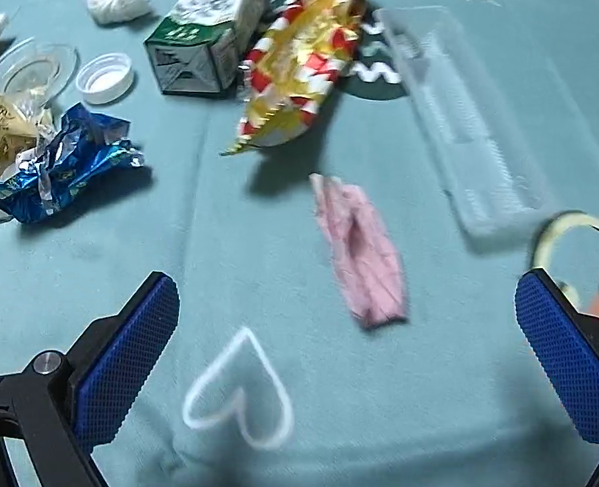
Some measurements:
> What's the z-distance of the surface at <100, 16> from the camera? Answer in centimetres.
roughly 26.2 centimeters
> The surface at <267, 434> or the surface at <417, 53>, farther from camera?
the surface at <417, 53>
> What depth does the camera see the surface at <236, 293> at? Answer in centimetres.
roughly 17.3 centimeters
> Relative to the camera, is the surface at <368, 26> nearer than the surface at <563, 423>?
no
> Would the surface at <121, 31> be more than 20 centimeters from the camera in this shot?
yes
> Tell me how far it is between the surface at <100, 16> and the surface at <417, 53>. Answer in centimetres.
roughly 24.8 centimeters
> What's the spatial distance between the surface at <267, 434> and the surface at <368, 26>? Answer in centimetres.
roughly 26.4 centimeters
